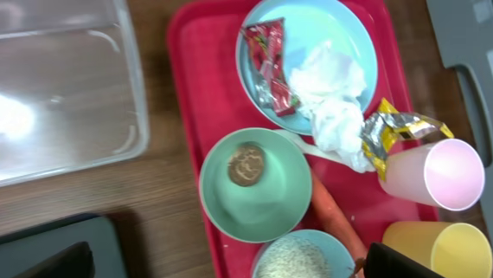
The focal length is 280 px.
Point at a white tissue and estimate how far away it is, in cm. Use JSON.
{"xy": [328, 83], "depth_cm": 31.2}
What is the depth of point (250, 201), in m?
0.332
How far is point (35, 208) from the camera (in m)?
0.298
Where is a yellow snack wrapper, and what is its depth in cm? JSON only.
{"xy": [391, 126], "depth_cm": 33.3}
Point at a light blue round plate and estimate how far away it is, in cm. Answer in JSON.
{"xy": [320, 21], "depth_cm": 36.6}
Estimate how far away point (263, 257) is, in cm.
29.3
